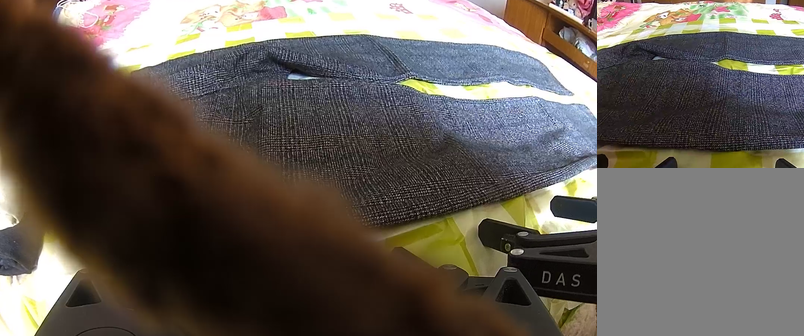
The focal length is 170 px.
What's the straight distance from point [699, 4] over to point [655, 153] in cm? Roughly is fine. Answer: 104
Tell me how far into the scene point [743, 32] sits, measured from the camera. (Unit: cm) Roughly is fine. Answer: 48
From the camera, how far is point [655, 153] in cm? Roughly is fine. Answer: 16
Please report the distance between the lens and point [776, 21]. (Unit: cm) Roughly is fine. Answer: 57
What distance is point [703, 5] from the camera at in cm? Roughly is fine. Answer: 101
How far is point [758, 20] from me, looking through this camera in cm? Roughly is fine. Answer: 58
